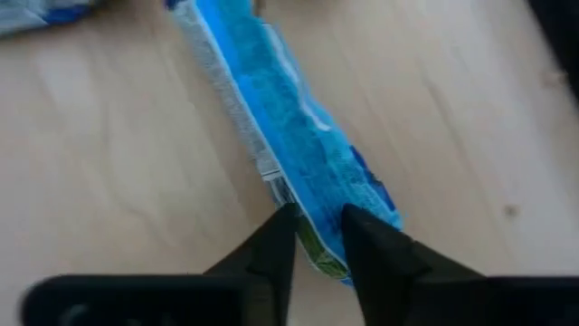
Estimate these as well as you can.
Q: What's the depth of point 50,186 in this frame?
A: 11.1 cm
Q: Distance of point 429,104 from the lens?
A: 13.2 cm
Q: Distance of point 363,37 from the lens?
A: 13.1 cm
Q: What depth would a depth sensor at the camera report for point 89,254?
A: 11.1 cm
Q: From the camera, how far is point 84,73?
A: 11.6 cm
Q: Is point 252,62 set back farther from the camera than point 430,245? Return a boolean.
A: false
Q: So how far is point 363,37 from point 429,104?
A: 4.3 cm
